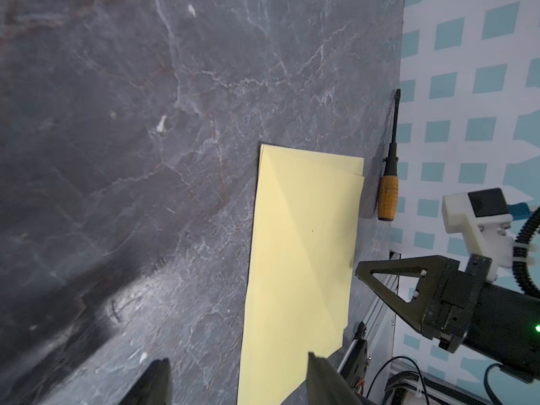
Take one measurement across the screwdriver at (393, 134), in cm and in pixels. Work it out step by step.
Real size ≈ 16.2 cm
Endpoints: (386, 220), (398, 89)
Size in pixels = √((398 − 386)² + (220 − 89)²) = 132 px
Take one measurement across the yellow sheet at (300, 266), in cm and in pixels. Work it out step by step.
Real size ≈ 19.8 cm
Endpoints: (287, 395), (313, 152)
Size in pixels = √((313 − 287)² + (395 − 152)²) = 244 px
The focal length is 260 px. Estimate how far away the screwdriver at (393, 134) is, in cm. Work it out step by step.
Distance = focal length × real size / size in pixels = 260 × 16.2 / 132 = 31.9 cm
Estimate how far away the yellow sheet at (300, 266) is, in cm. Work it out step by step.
Distance = focal length × real size / size in pixels = 260 × 19.8 / 244 = 21.1 cm
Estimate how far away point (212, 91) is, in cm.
12.4
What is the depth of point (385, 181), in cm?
34.4
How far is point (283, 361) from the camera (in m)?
0.22
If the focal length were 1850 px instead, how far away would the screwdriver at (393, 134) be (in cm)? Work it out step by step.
Distance = focal length × real size / size in pixels = 1850 × 16.2 / 132 = 227.0 cm
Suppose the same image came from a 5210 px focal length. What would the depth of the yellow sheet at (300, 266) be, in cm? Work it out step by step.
Distance = focal length × real size / size in pixels = 5210 × 19.8 / 244 = 422.8 cm
